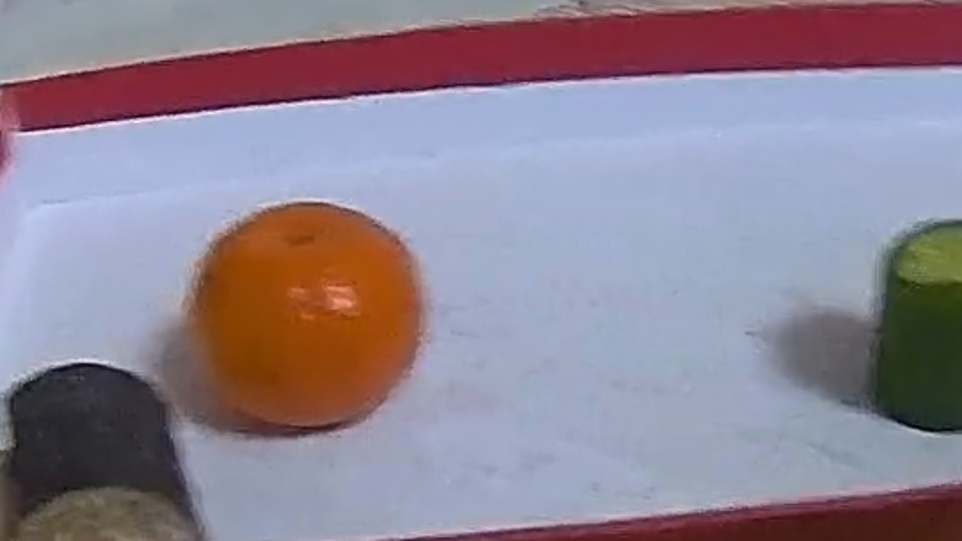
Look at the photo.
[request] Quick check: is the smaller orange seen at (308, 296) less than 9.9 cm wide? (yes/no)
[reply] yes
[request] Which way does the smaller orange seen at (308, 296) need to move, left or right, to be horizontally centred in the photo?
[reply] right
